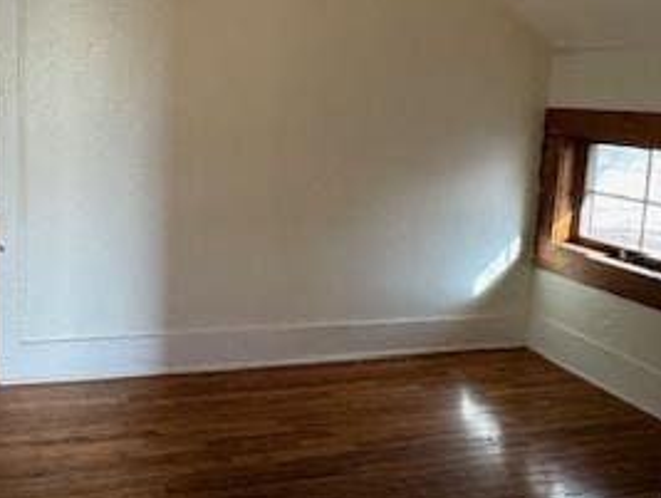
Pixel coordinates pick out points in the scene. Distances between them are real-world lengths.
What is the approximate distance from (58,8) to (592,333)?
276cm

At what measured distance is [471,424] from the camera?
289 cm

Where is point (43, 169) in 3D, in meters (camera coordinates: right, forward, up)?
(-1.18, 2.52, 0.32)

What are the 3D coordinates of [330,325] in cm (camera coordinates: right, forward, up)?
(-3, 328, -34)

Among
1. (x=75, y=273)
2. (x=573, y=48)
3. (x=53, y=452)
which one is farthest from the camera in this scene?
(x=573, y=48)

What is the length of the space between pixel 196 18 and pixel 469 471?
197cm

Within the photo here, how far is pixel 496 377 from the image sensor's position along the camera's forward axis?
337 cm

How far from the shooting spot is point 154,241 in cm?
280

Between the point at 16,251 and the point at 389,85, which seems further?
the point at 389,85

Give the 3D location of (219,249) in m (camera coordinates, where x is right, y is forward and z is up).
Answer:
(-0.51, 2.93, 0.01)

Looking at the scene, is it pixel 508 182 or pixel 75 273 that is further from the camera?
pixel 508 182

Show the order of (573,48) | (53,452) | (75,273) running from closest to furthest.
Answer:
(53,452)
(75,273)
(573,48)

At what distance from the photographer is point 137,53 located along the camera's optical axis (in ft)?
8.39

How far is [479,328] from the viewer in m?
3.65

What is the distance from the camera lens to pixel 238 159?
9.40 ft

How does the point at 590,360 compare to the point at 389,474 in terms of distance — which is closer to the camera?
the point at 389,474

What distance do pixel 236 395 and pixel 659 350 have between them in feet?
5.68

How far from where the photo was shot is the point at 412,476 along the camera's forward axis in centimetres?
247

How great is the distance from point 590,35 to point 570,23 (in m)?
0.10

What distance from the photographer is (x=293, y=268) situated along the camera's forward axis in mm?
3111

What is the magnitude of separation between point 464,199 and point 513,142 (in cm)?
37

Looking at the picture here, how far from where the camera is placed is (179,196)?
110 inches

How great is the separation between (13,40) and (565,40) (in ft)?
8.17
